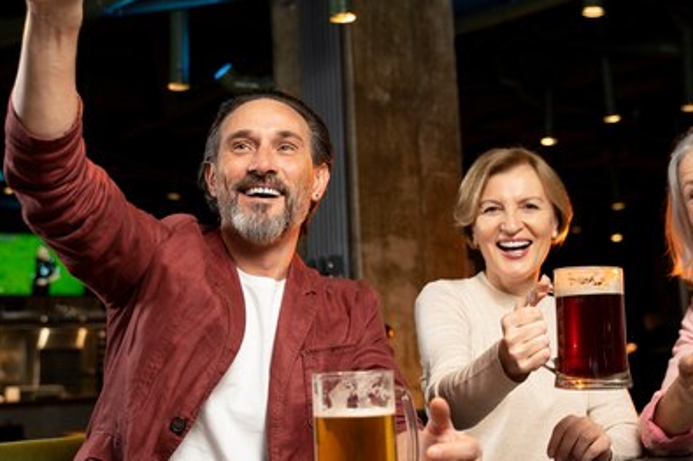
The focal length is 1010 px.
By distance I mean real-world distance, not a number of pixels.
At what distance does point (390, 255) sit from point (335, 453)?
354 centimetres

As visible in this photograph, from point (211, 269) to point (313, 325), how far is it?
0.74 feet

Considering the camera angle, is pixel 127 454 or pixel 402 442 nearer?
pixel 402 442

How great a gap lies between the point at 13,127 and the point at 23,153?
4 cm

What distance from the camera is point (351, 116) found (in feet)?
15.8

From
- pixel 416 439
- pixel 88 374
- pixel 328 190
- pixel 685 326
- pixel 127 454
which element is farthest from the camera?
pixel 88 374

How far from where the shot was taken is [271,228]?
1.98m

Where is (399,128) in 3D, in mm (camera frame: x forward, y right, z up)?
(5009, 262, 508)

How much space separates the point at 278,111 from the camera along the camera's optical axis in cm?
208

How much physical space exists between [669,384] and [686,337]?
0.23m

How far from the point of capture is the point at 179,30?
5.83m

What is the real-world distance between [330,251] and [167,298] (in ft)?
9.64

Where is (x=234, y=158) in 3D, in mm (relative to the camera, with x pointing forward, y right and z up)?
(2049, -229, 147)

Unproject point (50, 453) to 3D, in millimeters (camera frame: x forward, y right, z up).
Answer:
(2168, -634, -475)

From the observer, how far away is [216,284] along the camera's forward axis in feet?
6.36

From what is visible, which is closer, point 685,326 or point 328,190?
point 685,326

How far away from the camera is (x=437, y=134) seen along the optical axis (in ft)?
17.0

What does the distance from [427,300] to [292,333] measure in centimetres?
42

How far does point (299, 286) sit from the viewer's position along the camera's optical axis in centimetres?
202

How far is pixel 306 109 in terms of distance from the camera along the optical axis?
7.15 feet

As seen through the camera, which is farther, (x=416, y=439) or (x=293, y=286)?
(x=293, y=286)

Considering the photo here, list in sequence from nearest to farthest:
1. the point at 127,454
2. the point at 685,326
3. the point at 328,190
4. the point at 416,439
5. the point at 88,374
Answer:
the point at 416,439
the point at 127,454
the point at 685,326
the point at 328,190
the point at 88,374

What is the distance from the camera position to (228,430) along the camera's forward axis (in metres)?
1.84
